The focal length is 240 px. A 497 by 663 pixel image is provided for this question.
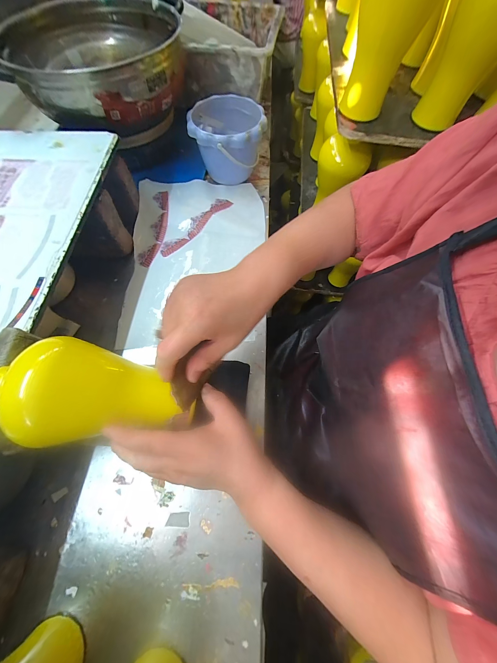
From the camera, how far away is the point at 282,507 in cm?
23.1

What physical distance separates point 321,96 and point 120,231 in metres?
0.621

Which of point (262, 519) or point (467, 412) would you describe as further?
point (262, 519)

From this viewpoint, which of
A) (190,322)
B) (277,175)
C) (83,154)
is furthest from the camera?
(277,175)

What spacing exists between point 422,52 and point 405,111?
0.153 meters

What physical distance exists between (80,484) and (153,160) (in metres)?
0.664

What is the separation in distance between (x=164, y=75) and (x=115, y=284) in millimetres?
394

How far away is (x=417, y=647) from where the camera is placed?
19.6 centimetres

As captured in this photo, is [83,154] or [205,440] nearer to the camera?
[205,440]

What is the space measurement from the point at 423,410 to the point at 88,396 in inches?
11.27

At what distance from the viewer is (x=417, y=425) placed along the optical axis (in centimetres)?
17.5

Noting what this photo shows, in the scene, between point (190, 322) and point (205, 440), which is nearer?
point (190, 322)

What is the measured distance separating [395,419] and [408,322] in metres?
0.078

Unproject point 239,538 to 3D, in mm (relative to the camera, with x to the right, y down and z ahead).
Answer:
(-11, 263, 304)

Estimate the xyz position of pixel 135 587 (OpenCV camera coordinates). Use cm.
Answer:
(-13.6, 30.7, 28.6)

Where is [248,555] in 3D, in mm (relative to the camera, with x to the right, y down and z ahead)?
(0, 278, 296)

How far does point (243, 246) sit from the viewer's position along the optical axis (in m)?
0.497

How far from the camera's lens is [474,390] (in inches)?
5.93

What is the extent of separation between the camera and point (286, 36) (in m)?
1.833

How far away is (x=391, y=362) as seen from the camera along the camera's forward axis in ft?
0.656

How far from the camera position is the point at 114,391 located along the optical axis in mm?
240

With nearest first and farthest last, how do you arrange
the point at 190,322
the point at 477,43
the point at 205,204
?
the point at 190,322 → the point at 477,43 → the point at 205,204

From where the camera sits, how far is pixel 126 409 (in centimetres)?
23.9
